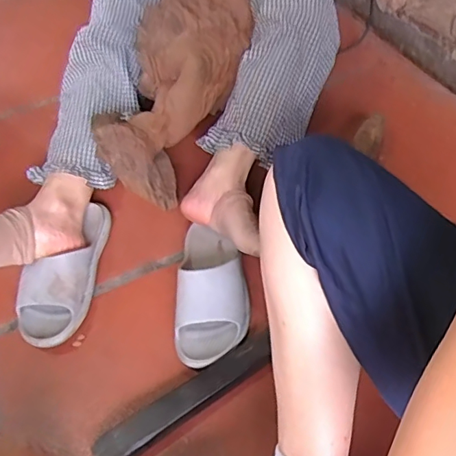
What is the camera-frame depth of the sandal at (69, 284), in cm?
75.8
